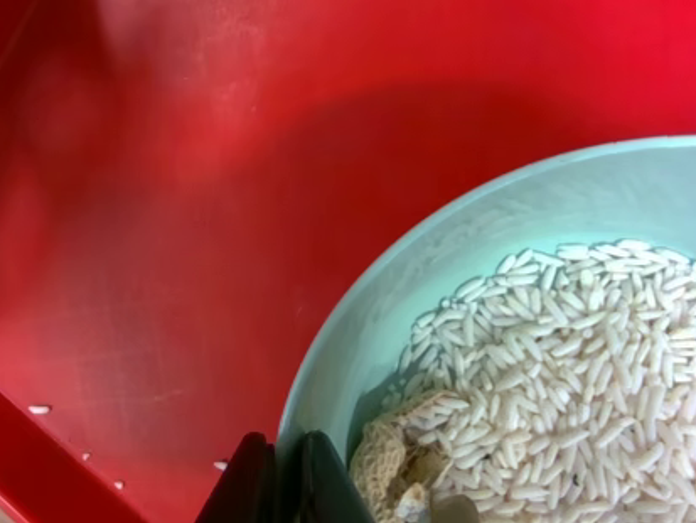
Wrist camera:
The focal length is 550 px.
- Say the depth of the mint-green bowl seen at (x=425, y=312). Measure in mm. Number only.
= 116
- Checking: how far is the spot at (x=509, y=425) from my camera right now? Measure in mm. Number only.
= 111
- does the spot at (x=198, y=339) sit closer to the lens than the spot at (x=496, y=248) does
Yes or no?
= no
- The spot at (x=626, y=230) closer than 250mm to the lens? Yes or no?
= yes
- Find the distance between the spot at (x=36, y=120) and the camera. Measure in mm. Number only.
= 137
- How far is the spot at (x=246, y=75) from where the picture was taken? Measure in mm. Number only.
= 131
